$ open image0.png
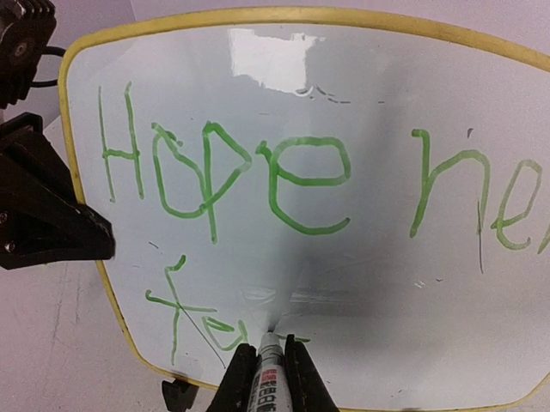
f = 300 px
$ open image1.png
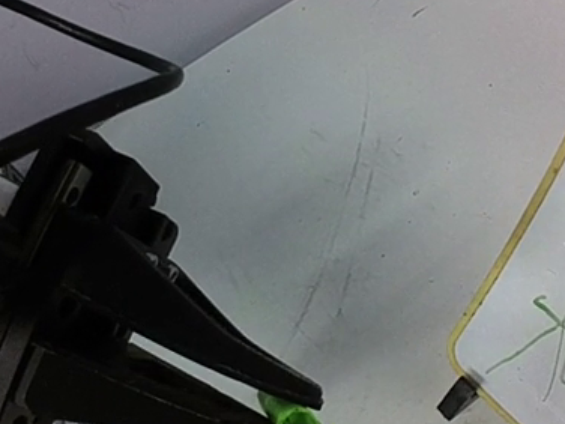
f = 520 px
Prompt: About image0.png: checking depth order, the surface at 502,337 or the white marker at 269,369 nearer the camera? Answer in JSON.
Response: {"answer": "white marker at 269,369"}

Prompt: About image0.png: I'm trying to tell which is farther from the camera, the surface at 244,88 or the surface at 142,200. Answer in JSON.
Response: {"answer": "surface at 142,200"}

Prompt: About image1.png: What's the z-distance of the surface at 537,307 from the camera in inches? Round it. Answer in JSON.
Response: {"answer_in": 10}

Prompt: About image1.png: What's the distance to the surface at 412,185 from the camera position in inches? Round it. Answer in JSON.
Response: {"answer_in": 17}

